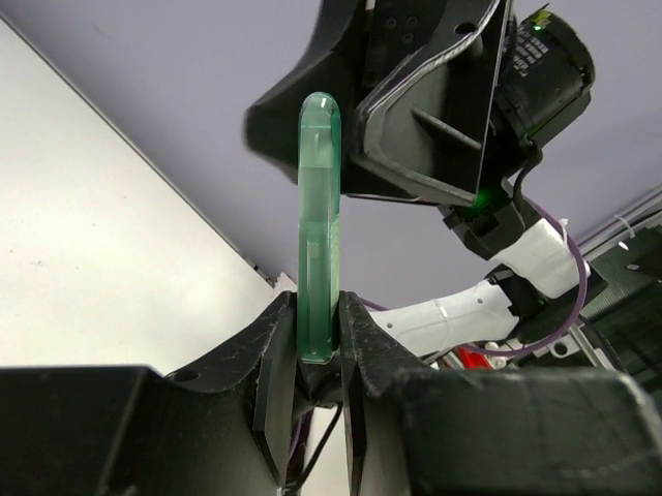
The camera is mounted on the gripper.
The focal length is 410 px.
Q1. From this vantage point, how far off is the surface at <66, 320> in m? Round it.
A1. around 0.35 m

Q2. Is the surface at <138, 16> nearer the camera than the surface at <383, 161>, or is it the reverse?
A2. the surface at <383, 161>

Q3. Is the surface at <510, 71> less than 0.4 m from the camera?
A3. yes

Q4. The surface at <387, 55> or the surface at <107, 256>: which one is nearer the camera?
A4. the surface at <387, 55>

